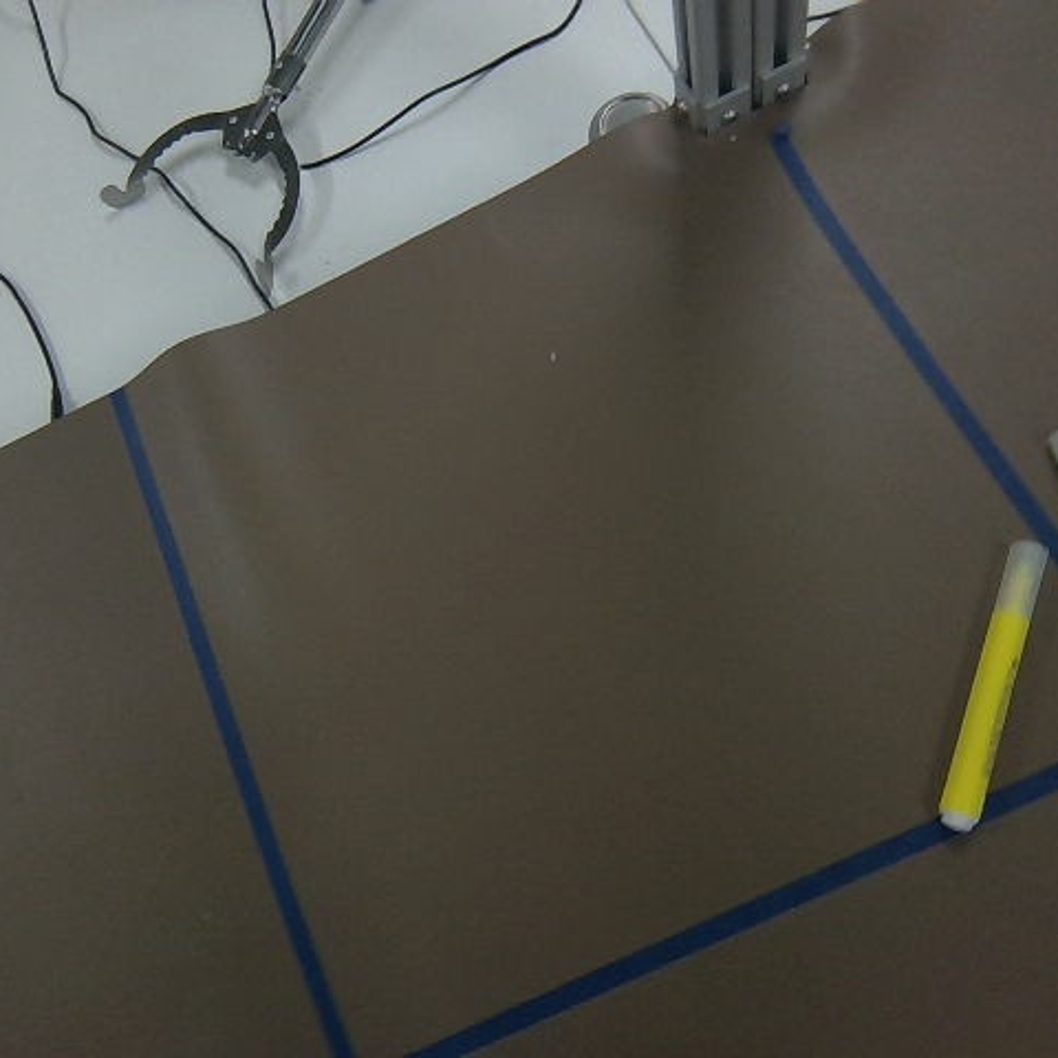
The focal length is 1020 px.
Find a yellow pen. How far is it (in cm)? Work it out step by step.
Location: (966, 783)
Edges: (955, 830), (1029, 542)
Apparent span = sqrt((1029 - 955)^2 + (830 - 542)^2) = 297 px
Actual span ≈ 13.3 cm
Distance from the camera = focal length * actual span / apparent span = 1020 * 13.3 / 297 = 45.7 cm
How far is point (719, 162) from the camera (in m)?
0.544
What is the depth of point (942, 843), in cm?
44.4
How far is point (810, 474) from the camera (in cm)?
49.4
